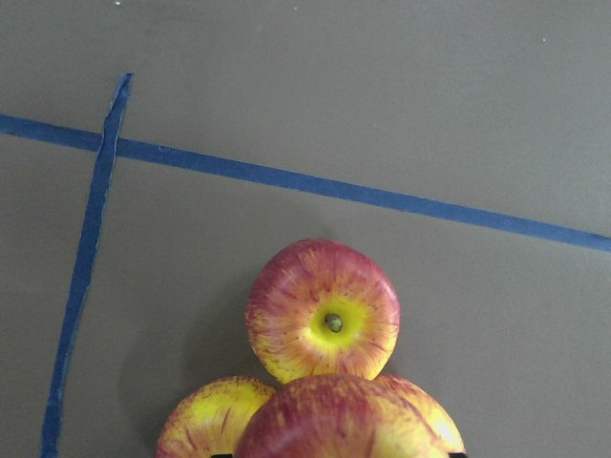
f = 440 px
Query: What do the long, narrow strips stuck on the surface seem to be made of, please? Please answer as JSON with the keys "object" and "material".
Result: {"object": "long, narrow strips on the surface", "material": "adhesive tape"}
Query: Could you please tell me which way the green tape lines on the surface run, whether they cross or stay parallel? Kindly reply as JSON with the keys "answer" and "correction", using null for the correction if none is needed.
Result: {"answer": "They cross near the left side of the photo.", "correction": "The tape lines are blue, not green."}
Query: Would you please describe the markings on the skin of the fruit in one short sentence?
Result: The skin has red streaks and speckles over a yellow base.
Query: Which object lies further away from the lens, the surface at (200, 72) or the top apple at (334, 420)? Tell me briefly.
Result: The surface at (200, 72) is the more distant one.
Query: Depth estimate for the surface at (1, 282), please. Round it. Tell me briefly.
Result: Approximately 23 cm.
